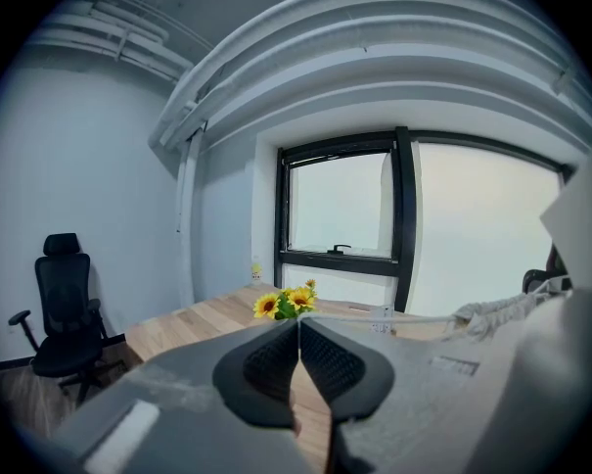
[request] distance from the wooden table at (188,325) to the spot at (304,290), in centimeters?
[reply] 46.9 cm
[request] Does the spot at (304,290) appear closer to the camera than the spot at (264,191) in this picture?
[reply] yes
[request] How much more depth does the spot at (165,299) have than the wooden table at (188,325), in centimeters?
[reply] 76.4 cm
[request] What's the camera depth reading for the spot at (313,236), in centimeters?
[reply] 112.8 cm
[request] Give the 3D distance separating the spot at (220,324) and the spot at (315,132). Give it in centimeters.
[reply] 122.8 cm
